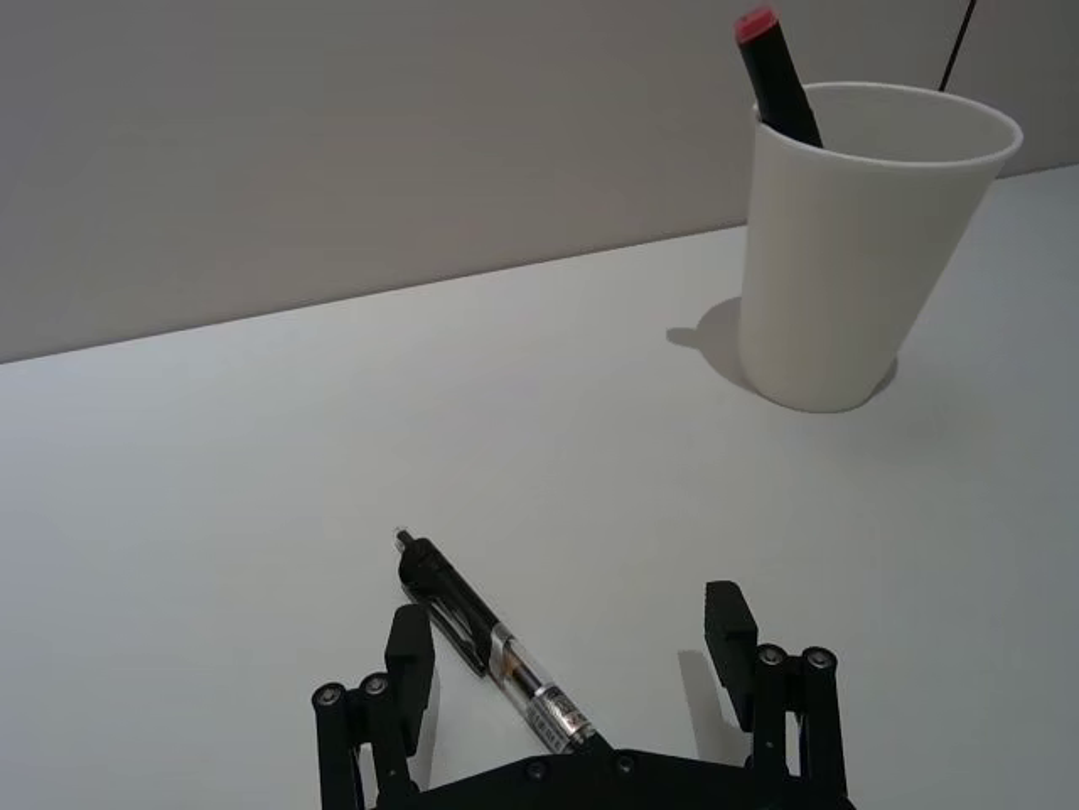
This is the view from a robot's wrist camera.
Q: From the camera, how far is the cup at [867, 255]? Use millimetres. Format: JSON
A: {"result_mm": 228}
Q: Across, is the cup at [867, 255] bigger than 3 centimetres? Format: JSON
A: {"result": true}
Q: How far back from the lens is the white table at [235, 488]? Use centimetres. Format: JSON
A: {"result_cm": 25.9}
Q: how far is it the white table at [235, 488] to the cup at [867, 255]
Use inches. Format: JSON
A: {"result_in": 9.8}
